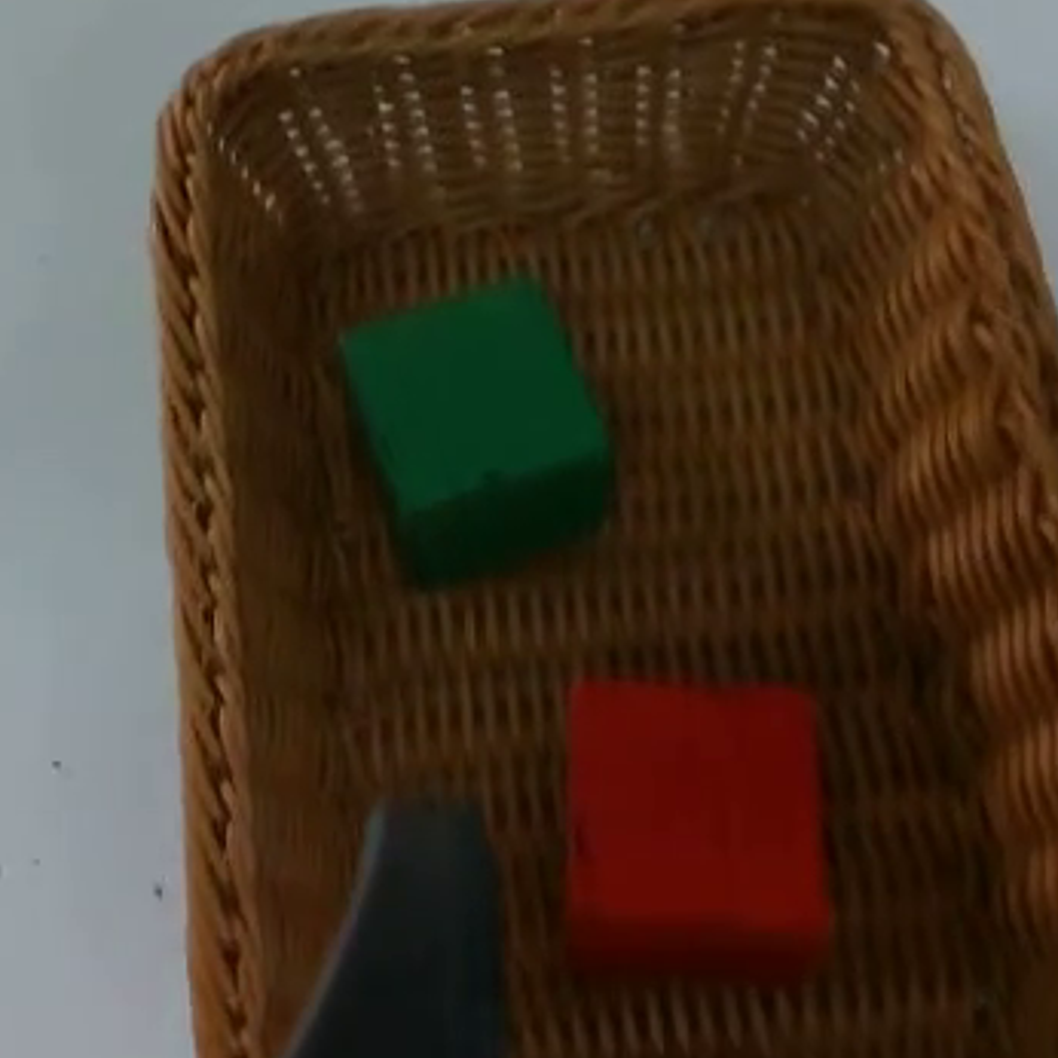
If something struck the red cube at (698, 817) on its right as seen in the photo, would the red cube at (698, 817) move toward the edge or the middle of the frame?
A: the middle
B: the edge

A

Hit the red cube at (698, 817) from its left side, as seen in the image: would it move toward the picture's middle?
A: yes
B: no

B

